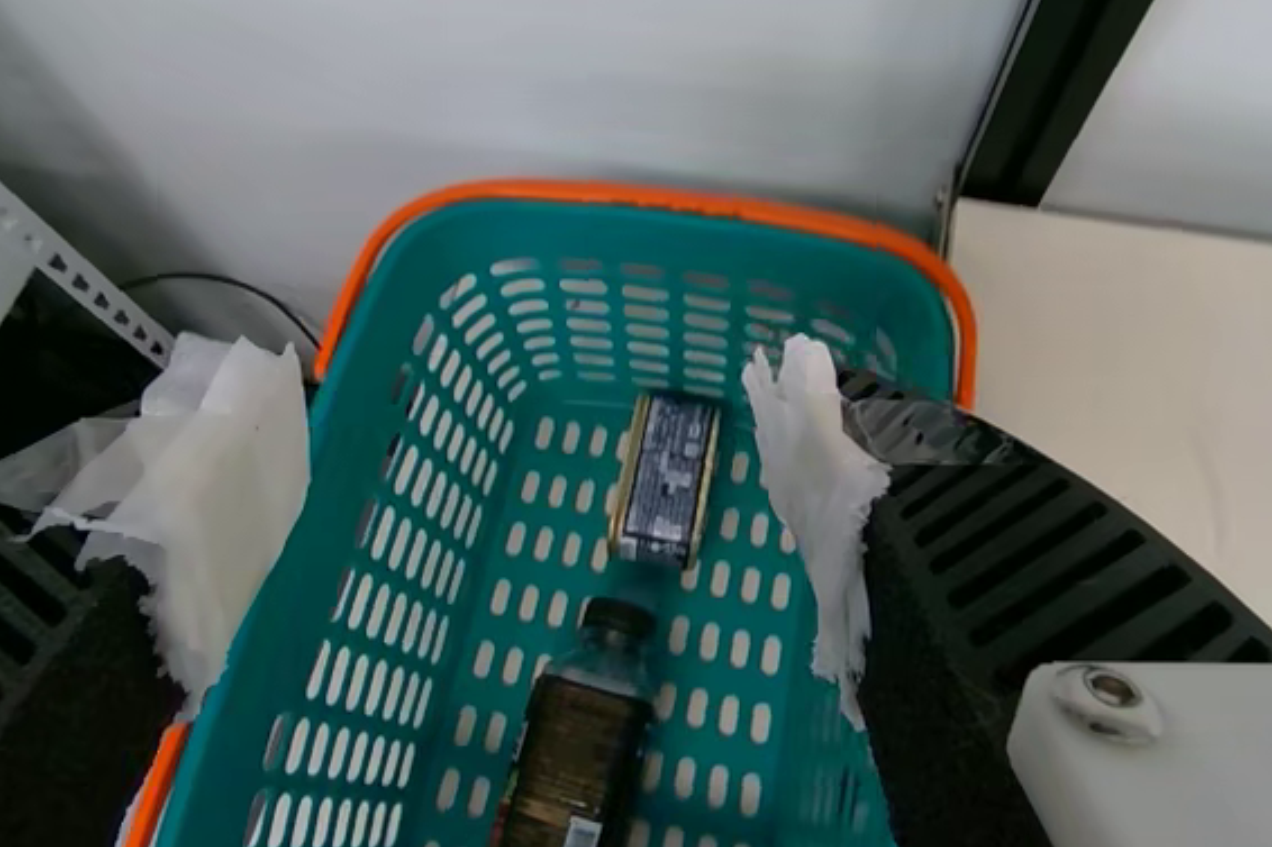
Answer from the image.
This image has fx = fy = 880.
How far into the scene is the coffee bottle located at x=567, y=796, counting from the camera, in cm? ~41.9 centimeters
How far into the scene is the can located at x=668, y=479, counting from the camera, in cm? ~49.9 centimeters
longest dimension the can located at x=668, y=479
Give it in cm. ~9.9 centimeters
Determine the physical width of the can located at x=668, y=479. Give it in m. ~0.051 meters
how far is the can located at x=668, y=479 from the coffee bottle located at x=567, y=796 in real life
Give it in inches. ~6.8 inches
